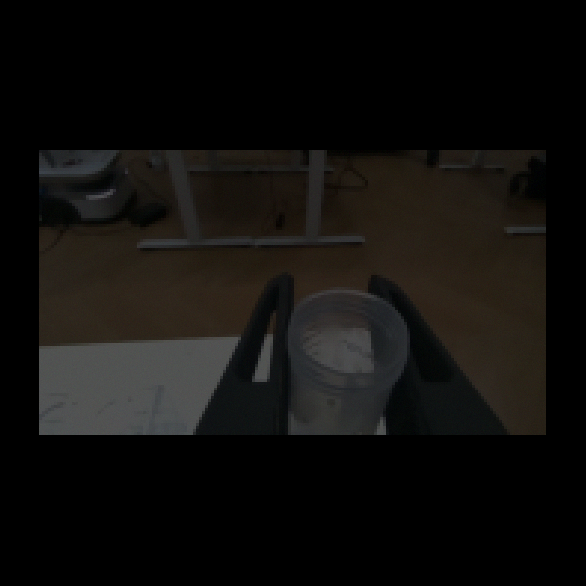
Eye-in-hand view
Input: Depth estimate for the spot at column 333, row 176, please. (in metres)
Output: 2.33
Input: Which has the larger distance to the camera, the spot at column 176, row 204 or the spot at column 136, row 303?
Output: spot at column 176, row 204
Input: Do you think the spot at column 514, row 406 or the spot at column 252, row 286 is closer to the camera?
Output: spot at column 514, row 406
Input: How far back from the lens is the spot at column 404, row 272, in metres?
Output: 1.54
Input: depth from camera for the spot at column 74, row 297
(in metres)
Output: 1.40
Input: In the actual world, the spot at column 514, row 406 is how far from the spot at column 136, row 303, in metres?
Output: 1.50
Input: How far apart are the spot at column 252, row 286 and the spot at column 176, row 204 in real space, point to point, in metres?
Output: 0.92
